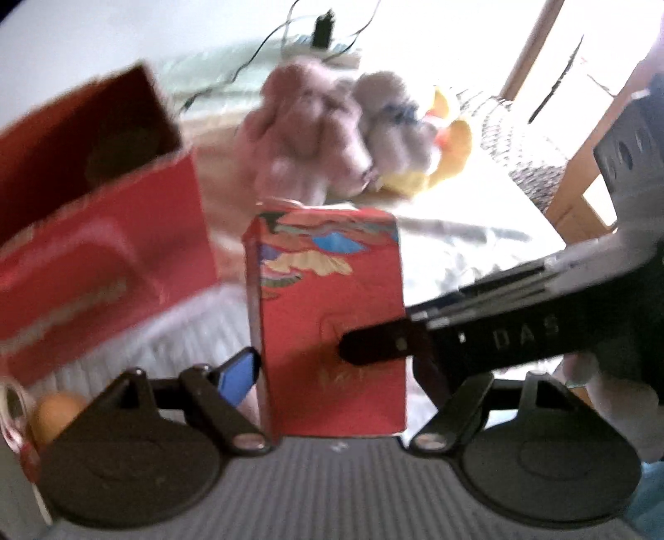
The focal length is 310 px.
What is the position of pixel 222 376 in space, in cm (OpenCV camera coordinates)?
(-4.3, 3.6, 10.0)

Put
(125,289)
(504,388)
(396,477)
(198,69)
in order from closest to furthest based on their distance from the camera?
1. (396,477)
2. (504,388)
3. (125,289)
4. (198,69)

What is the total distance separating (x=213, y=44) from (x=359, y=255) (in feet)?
2.177

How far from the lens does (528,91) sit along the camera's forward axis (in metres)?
1.069

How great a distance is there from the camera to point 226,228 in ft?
0.887

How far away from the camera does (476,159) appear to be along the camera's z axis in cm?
43.4

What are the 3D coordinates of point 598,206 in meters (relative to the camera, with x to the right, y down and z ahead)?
(1.264, -0.345, 1.102)

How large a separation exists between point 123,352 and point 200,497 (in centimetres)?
21.0

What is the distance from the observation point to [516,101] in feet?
3.648

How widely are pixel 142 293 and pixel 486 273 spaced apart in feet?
1.048

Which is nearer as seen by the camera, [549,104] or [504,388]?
[504,388]

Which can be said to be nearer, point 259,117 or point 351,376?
point 351,376

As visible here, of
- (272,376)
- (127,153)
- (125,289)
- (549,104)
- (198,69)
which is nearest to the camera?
(272,376)

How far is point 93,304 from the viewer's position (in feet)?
0.504

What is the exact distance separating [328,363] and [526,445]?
0.305ft

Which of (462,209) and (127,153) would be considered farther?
(462,209)

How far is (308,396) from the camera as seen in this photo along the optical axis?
129mm

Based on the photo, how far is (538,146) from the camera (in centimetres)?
84.7

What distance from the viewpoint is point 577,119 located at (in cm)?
110.1

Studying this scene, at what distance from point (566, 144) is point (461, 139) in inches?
59.16

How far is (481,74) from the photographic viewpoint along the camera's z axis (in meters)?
0.958

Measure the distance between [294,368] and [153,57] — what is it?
2.254 ft

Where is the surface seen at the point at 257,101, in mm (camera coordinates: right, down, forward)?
(-125, -257, 392)
